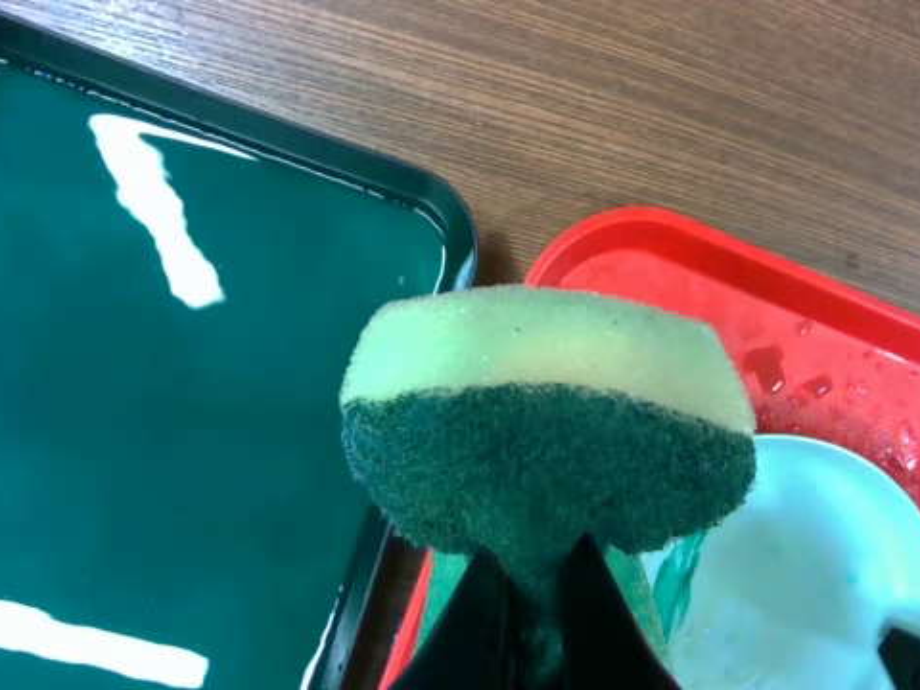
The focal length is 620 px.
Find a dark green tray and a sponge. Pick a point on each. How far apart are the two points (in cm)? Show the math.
Dark green tray: at (150, 514), depth ≈ 21.8 cm
Sponge: at (547, 409), depth ≈ 7.7 cm
Gap in the image plane ≈ 14.8 cm
Depth gap = 21.8 − 7.7 = 14.1 cm
Total distance = √(gap in the image plane² + depth gap²) = √(14.8² + 14.1²) = 20.4 cm
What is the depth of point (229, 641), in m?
0.23
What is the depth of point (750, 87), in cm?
25.5
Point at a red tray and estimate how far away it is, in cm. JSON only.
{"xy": [867, 380], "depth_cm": 27.1}
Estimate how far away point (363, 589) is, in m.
0.23
